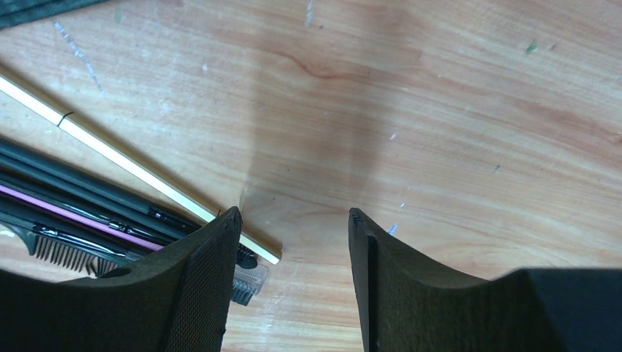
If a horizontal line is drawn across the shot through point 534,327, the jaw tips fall above it.
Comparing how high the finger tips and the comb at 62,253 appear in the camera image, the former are higher.
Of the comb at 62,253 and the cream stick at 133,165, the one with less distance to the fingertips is the cream stick.
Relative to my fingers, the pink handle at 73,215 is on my left.
